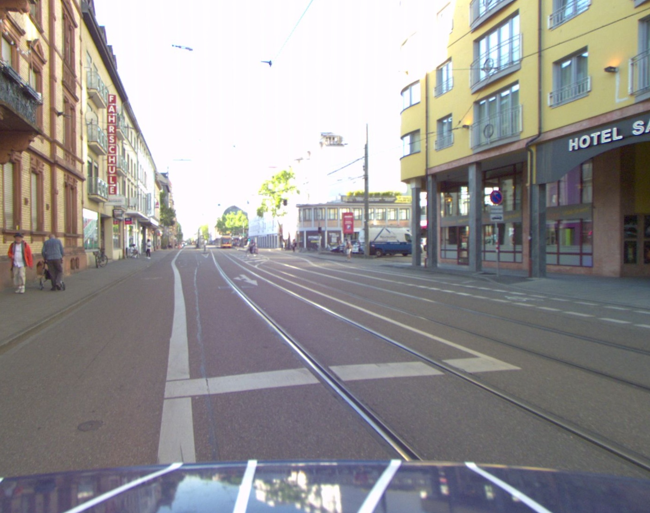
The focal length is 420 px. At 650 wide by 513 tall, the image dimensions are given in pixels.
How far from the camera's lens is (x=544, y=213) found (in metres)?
20.6

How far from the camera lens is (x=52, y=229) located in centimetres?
1501

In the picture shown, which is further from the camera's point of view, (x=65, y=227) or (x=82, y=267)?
(x=82, y=267)

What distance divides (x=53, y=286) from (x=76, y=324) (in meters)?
4.05

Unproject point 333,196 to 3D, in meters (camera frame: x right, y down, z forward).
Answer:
(0.56, -8.99, 64.89)

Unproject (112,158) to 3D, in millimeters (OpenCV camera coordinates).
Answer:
(-13689, -6296, 25002)

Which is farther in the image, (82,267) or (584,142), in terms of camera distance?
(82,267)

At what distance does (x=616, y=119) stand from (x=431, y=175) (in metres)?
10.0

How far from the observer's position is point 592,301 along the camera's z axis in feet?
41.7

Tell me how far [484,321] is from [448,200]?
16578mm

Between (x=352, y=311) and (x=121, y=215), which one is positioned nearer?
(x=352, y=311)

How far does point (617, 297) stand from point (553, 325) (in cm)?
535

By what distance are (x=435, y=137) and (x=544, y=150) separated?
22.9 feet

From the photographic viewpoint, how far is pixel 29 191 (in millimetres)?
12825

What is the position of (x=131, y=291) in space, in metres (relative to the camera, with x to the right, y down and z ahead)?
(-6.83, 1.22, 13.84)

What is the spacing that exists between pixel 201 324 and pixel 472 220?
15599 millimetres

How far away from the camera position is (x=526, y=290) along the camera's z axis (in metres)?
15.2

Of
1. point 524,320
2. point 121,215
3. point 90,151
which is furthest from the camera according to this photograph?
point 121,215

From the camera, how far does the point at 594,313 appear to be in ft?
35.3

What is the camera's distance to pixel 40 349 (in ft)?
20.7

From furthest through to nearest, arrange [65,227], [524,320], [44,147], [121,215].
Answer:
[121,215], [65,227], [44,147], [524,320]

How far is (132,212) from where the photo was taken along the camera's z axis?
33038mm

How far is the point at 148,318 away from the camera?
8925 millimetres
